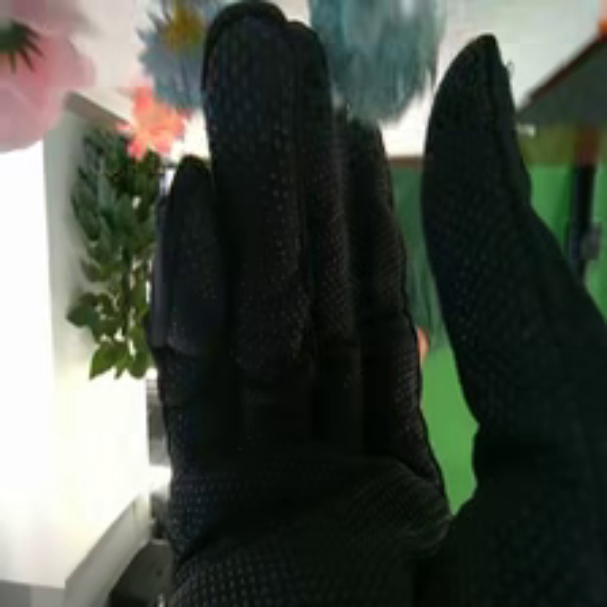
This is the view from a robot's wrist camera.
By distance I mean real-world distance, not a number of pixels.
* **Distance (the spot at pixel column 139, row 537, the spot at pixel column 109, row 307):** 1.8 meters
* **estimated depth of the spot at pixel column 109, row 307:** 2.6 meters
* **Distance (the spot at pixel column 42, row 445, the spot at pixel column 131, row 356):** 0.7 meters
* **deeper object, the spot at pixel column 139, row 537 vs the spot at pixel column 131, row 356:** the spot at pixel column 139, row 537
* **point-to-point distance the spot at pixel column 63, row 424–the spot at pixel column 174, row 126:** 3.0 meters
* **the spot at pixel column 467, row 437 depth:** 1.2 meters
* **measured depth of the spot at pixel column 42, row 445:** 2.4 meters
